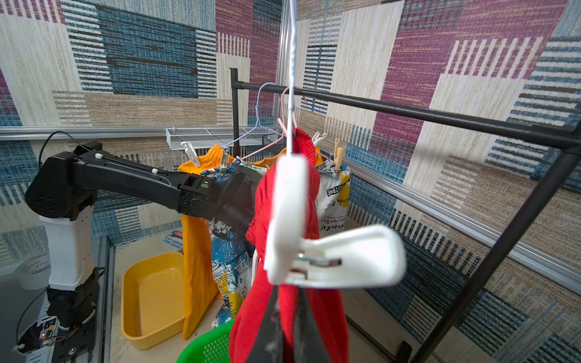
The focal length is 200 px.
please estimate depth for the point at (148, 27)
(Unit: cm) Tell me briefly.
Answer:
62.6 cm.
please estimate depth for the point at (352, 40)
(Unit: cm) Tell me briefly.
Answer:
63.5 cm.
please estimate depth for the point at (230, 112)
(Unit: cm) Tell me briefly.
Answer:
88.1 cm.
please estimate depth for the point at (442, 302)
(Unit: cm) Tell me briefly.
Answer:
55.5 cm.
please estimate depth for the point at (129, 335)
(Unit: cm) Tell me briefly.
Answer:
48.5 cm.
